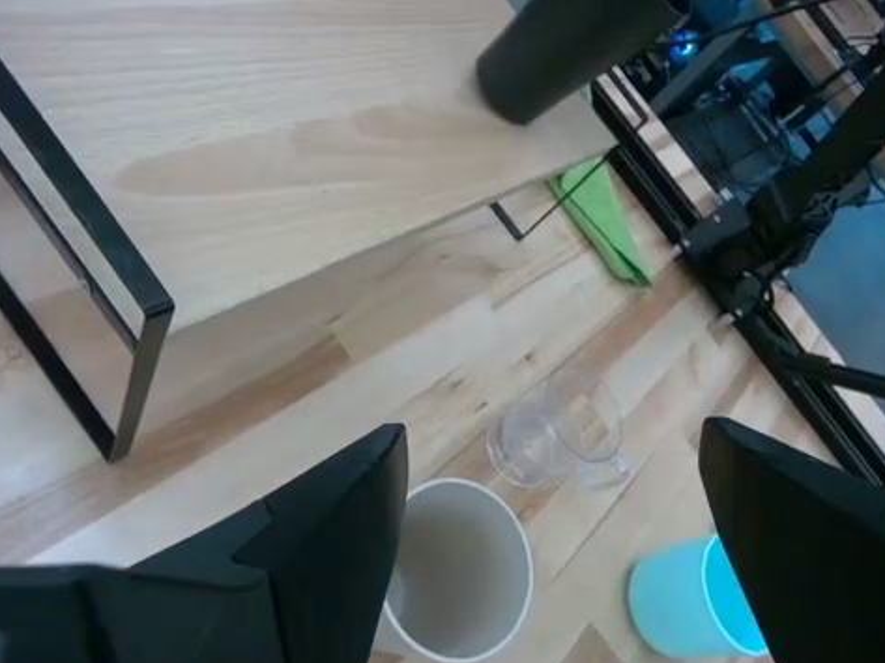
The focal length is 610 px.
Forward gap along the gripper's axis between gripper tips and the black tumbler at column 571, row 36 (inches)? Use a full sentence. Counting only the direction the gripper points, the black tumbler at column 571, row 36 is ahead of the jaw tips by 12.6in.
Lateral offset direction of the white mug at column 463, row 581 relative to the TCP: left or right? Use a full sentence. Relative to the gripper, the white mug at column 463, row 581 is on the left.
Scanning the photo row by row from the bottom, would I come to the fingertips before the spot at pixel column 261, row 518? No.
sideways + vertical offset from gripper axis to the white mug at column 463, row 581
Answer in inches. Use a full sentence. To line the gripper up with the white mug at column 463, row 581 in its own frame, it should move 1.2in left and 7.8in down.
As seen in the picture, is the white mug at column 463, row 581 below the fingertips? Yes.
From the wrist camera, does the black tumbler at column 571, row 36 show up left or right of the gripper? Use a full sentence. The side of the gripper that the black tumbler at column 571, row 36 is on is the right.
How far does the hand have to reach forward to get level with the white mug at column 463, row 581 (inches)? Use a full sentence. The axial distance from the jaws to the white mug at column 463, row 581 is 7.5in.
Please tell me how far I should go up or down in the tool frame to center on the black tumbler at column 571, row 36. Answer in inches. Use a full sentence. The up/down move of the end effector in its own frame that lines it up with the black tumbler at column 571, row 36 is 4.1in up.
